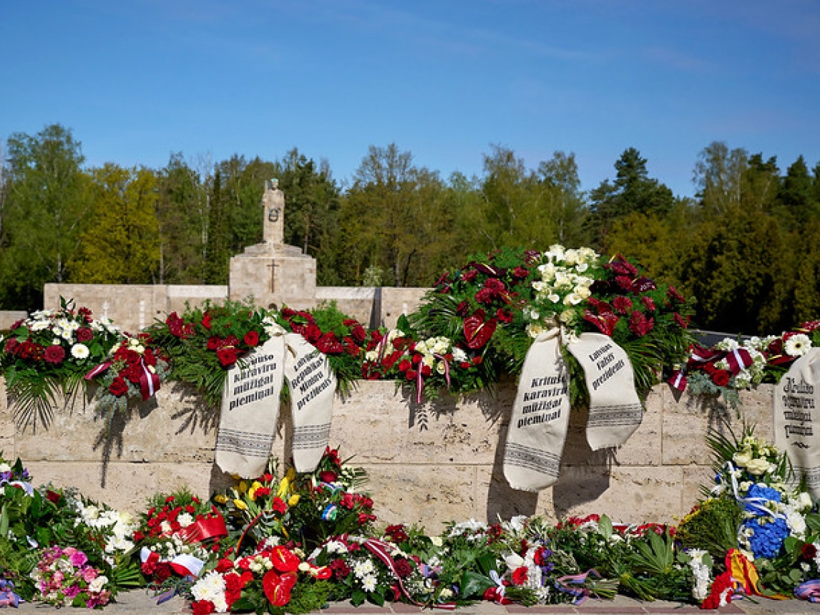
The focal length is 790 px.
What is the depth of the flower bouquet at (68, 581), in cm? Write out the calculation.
Edge pixels: (31, 577), (107, 577)
Real span: about 36.3 cm
Span in the image = 107 - 31 = 76 px
Depth = focal length * real span / span in the image = 790 * 36.3 / 76 = 377.3 cm
